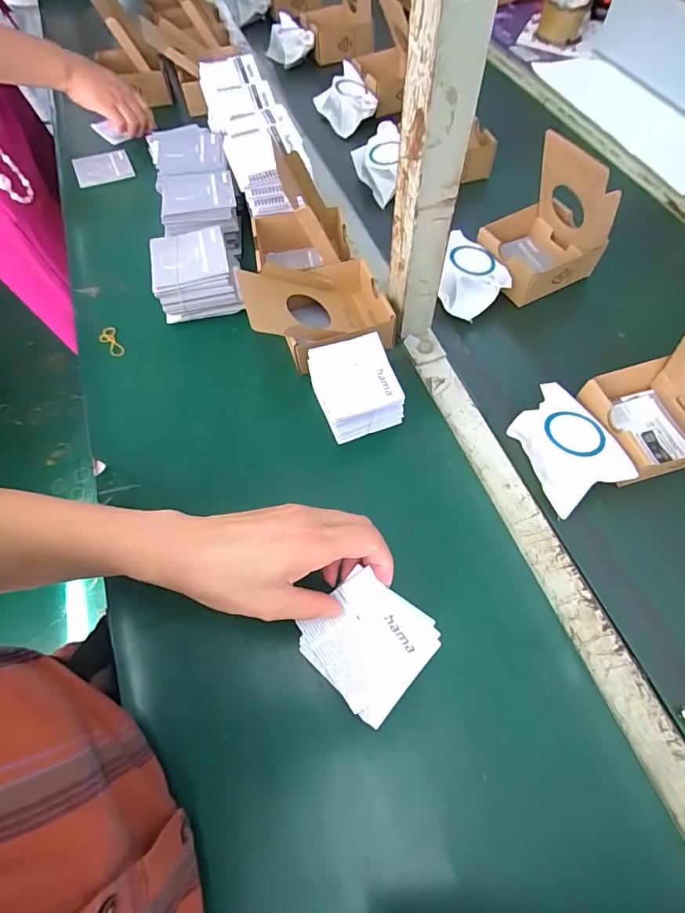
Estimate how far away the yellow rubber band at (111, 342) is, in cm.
51.3
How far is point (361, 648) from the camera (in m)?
0.312
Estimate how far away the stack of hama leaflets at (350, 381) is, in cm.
44.0
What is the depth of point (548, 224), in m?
0.456
